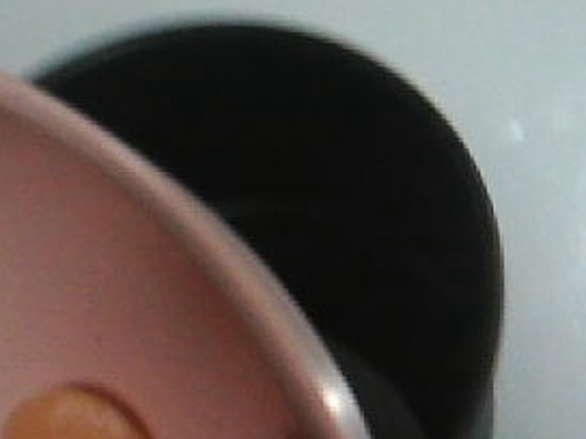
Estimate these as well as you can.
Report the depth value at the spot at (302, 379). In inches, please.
approximately 4.5 inches
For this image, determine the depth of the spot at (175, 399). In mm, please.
approximately 148 millimeters
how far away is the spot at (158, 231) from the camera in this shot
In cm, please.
approximately 13.4 centimeters
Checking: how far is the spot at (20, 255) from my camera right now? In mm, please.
approximately 144 millimeters
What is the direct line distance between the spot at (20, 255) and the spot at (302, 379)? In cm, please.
approximately 5.0 centimeters
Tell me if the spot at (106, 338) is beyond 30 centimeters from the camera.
no
